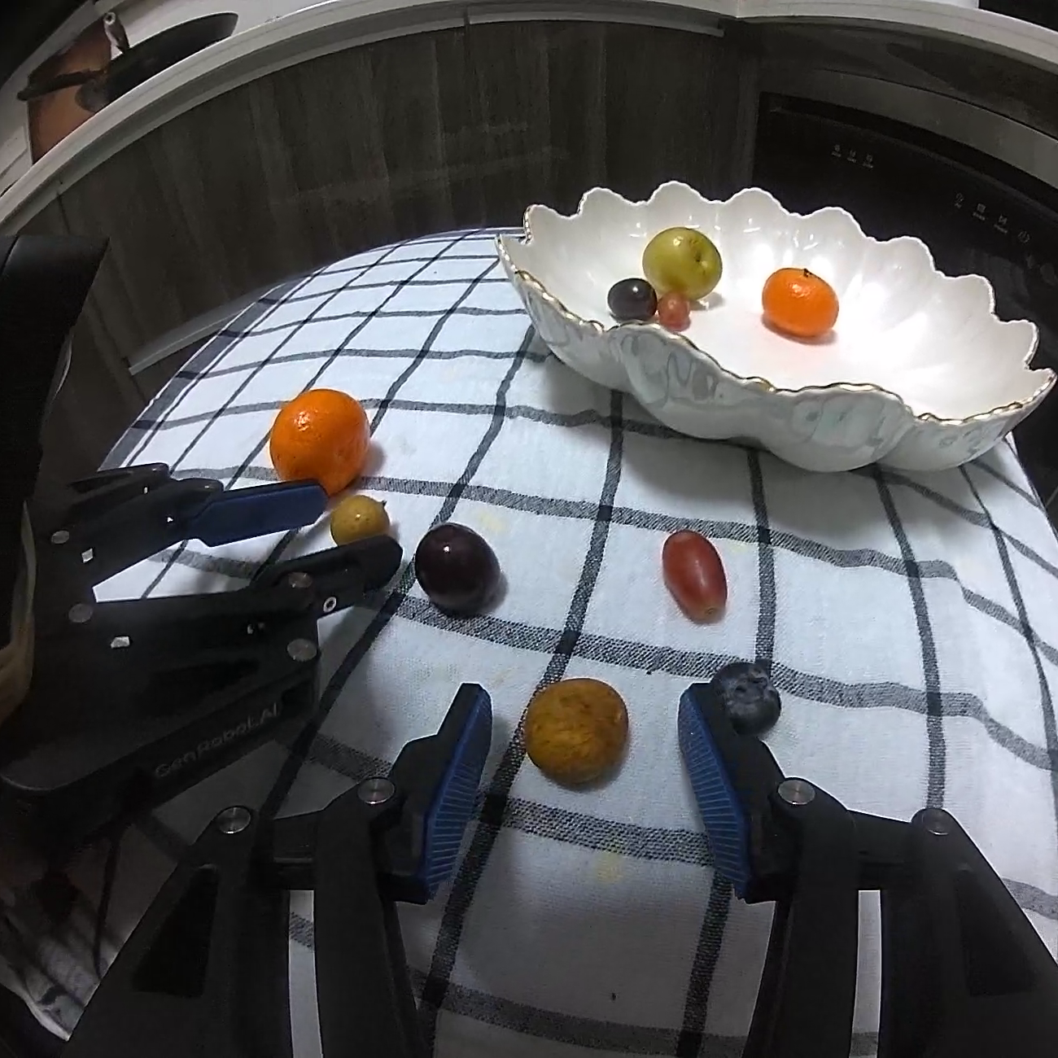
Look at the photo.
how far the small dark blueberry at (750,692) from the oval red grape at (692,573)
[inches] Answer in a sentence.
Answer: It's about 1.7 inches.
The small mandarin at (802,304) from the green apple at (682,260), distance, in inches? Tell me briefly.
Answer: approx 2.9 inches
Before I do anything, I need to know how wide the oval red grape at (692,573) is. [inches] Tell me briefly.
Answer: Probably around 0.8 inches.
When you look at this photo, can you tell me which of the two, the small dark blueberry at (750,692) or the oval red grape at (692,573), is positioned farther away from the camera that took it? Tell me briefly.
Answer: Farther: the oval red grape
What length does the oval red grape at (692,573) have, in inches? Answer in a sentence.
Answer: I make the oval red grape at (692,573) about 1.2 inches.
